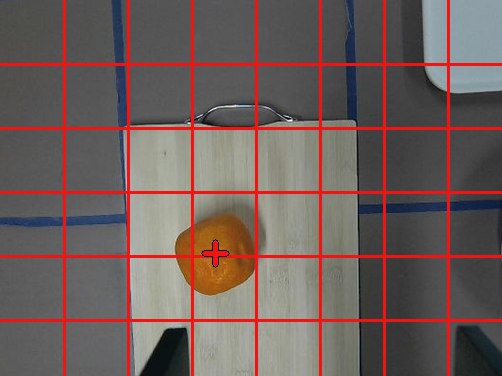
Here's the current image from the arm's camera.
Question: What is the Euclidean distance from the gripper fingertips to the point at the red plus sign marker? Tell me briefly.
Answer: It measures 244 mm.

